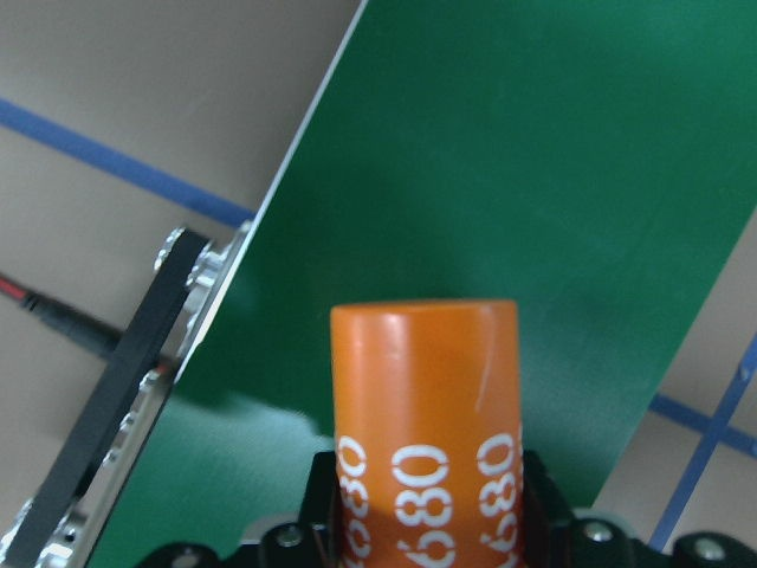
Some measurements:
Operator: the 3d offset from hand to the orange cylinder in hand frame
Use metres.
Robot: 0.003 to the left, then 0.038 up, then 0.040 back
